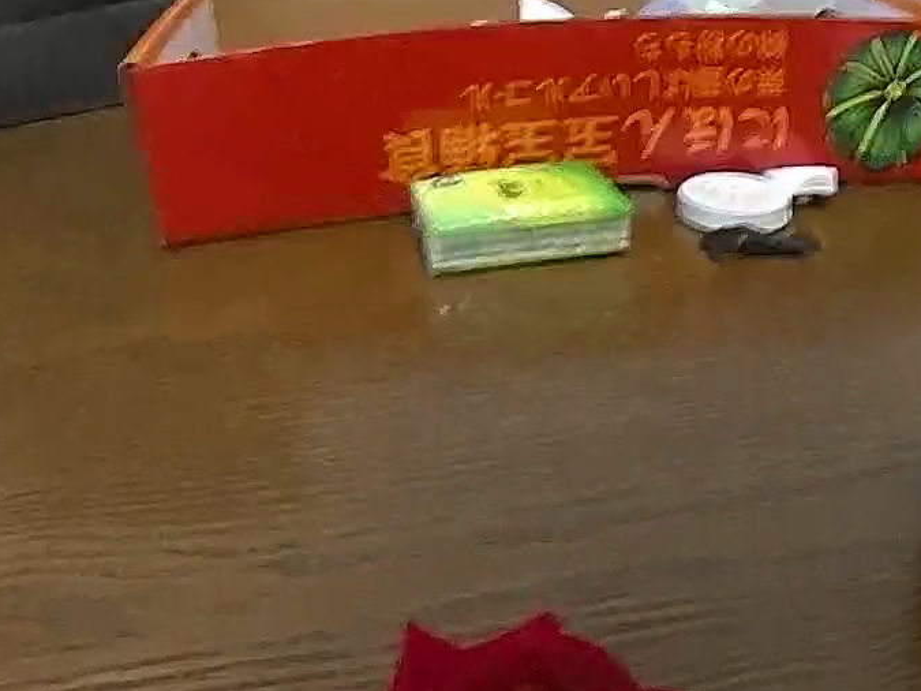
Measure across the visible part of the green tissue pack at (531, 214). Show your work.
Real size ≈ 6.9 cm
Opposite edges: (416, 228), (631, 202)
Size in the image = sqrt((631 - 416)^2 + (228 - 202)^2) = 217 px
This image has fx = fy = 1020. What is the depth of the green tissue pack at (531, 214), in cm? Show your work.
Depth = focal length * real size / size in the image = 1020 * 6.9 / 217 = 32.4 cm
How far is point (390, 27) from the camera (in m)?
0.52
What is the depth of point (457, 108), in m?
0.34
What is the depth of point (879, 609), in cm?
19.4
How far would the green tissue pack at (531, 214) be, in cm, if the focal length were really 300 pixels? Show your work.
Depth = focal length * real size / size in the image = 300 * 6.9 / 217 = 9.5 cm
